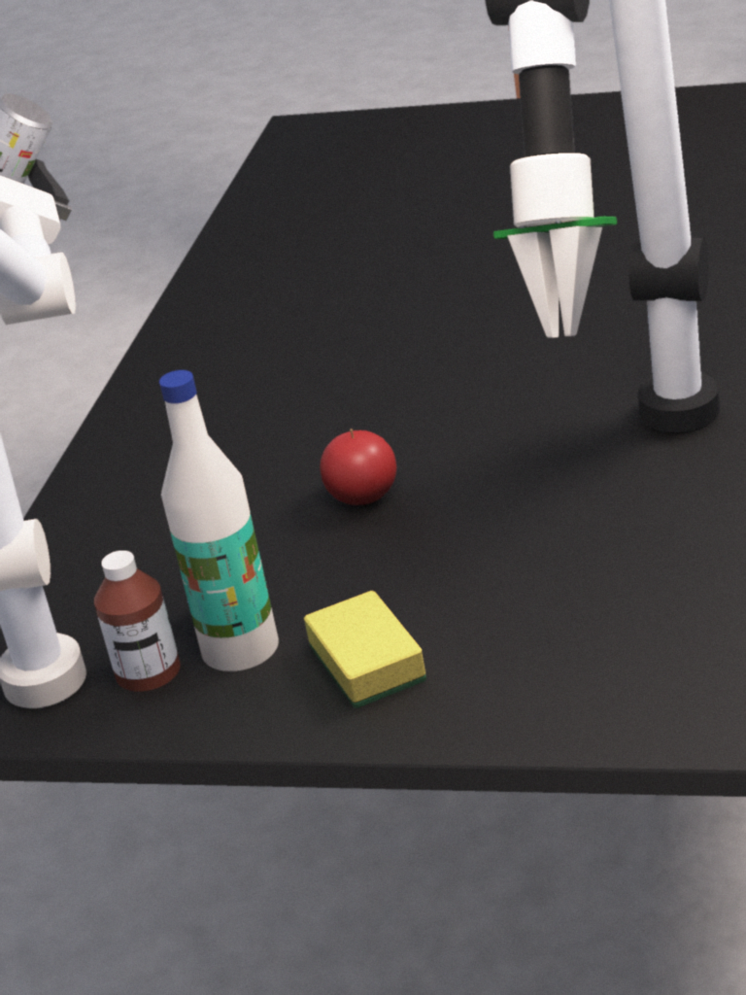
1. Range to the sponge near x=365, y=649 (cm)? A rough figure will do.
170 centimetres
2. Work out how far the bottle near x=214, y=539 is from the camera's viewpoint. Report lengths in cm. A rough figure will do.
168 centimetres
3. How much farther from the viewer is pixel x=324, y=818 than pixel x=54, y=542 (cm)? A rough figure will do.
59 centimetres
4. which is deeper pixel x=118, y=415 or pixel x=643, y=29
pixel x=118, y=415
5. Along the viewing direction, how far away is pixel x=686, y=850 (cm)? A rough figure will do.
244 centimetres
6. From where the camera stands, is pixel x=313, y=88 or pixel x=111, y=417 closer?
pixel x=111, y=417
